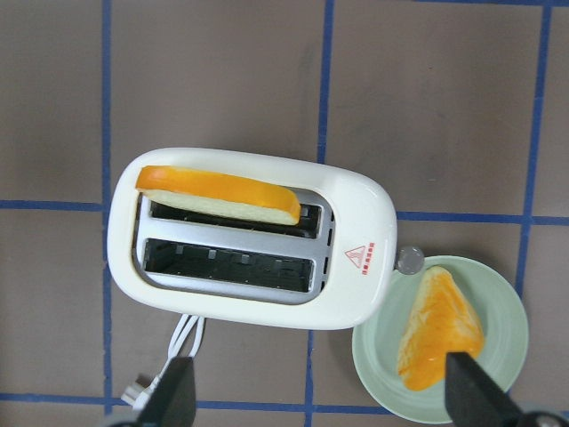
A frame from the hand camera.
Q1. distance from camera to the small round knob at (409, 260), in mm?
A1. About 333mm

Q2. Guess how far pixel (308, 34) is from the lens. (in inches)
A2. About 17.9in

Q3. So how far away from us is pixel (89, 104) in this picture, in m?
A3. About 0.466m

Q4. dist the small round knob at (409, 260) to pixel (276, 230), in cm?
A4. About 11.1cm

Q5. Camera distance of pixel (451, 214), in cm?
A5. About 47.6cm

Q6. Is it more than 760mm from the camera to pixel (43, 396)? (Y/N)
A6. N

